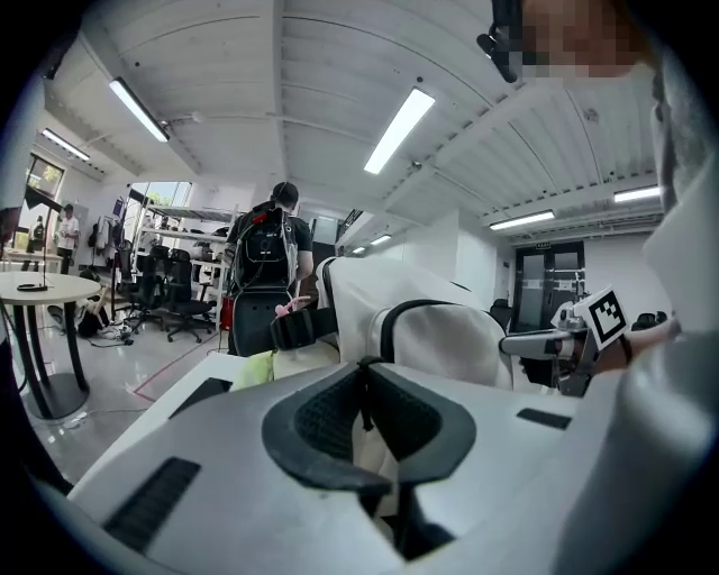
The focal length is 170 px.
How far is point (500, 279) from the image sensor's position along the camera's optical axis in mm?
3414

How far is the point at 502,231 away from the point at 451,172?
7.654ft

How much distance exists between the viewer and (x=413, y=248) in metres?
4.10

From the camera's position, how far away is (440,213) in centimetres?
335.3

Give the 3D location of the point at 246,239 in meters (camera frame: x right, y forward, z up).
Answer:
(-0.595, 0.775, 0.220)

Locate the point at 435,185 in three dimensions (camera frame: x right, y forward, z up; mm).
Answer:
(1253, 2504, 1621)

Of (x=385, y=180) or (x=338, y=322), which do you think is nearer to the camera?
(x=338, y=322)

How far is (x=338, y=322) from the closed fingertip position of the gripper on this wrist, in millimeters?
49

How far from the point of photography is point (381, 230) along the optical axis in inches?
189.62

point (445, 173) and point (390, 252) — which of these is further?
point (390, 252)

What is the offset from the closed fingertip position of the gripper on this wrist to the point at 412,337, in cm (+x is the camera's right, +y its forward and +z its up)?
(4.0, 3.7, 0.2)

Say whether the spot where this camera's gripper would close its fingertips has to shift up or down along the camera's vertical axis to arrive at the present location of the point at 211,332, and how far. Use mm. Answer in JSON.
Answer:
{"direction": "down", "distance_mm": 686}

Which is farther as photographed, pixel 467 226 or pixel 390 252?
pixel 390 252

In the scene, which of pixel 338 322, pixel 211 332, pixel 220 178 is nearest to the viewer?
pixel 338 322

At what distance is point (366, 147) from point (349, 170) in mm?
610

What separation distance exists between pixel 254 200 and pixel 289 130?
1.47 meters

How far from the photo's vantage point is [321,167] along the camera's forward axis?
2498mm

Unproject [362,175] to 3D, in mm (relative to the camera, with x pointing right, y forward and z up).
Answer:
(24, 2623, 1816)

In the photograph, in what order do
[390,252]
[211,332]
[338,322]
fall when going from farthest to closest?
1. [390,252]
2. [211,332]
3. [338,322]

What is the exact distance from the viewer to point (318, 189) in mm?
2985

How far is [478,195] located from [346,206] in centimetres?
244.5

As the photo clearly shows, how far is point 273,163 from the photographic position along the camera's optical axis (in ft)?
7.73

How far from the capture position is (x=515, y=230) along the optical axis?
9.876 ft

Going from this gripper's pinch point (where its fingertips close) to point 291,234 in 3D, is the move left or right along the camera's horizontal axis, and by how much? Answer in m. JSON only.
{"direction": "left", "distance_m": 0.392}

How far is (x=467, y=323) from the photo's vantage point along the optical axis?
0.18 meters

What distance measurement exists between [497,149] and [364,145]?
5.581ft

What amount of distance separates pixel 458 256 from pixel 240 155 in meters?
4.25
